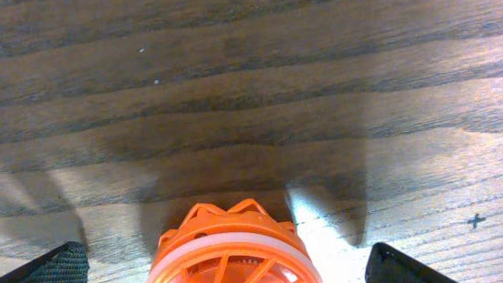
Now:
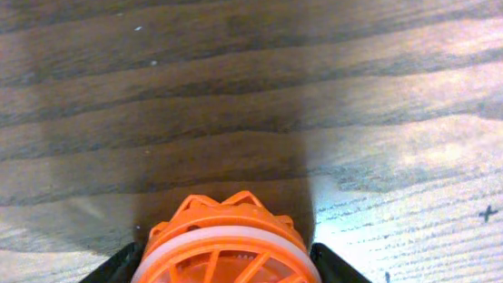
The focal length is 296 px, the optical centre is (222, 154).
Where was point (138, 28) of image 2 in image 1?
[141, 50]
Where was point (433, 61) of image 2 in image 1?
[418, 78]
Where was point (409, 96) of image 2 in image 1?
[396, 110]
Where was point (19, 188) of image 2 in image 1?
[29, 199]
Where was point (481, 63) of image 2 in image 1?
[463, 79]
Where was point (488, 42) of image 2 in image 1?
[468, 60]
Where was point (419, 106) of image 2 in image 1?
[407, 120]
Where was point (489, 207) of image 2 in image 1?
[477, 215]
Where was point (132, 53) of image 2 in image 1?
[136, 72]
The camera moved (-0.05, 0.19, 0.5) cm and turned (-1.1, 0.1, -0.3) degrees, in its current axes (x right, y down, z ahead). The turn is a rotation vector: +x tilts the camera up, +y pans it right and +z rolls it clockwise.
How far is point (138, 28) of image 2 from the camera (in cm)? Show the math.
Same point in image 1: (141, 50)
Lens distortion: small
Without the rotation = (141, 50) rotated by (1.1, -0.1, 0.3) degrees = (140, 43)
Parallax in y = 43 - 28 = 15 px
Pixels from centre = 43 - 154 = -111 px
Depth = (focal length * move down - pixels from centre * move ahead) / parallax = (296 * 0.19 - (-111) * 0.5) / 15 = (56.24 - (-55.5)) / 15 = 111.74 / 15 = 7.4 cm
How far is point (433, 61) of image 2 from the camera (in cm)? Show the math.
Same point in image 1: (418, 78)
Lens distortion: small
Without the rotation = (418, 78) rotated by (1.1, -0.1, 0.3) degrees = (419, 73)
Parallax in x = 419 - 433 = -14 px
Pixels from centre = 419 - 222 = 197 px
Depth = (focal length * move right - pixels from centre * move ahead) / parallax = (296 * (-0.05) - 197 * 0.5) / (-14) = (-14.8 - 98.5) / (-14) = -113.3 / (-14) = 8.1 cm
